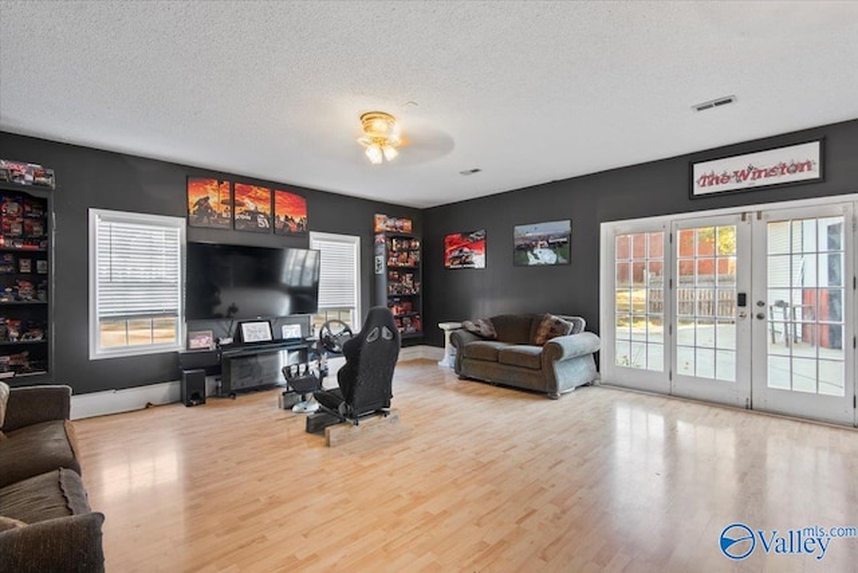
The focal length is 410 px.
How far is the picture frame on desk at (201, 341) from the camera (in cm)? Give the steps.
Opposite edges: (187, 340), (214, 340)
True size ~ 32.4 cm
Size in pixels = 214 - 187 = 27 px
Depth = focal length * true size / size in pixels = 410 * 32.4 / 27 = 492.0 cm
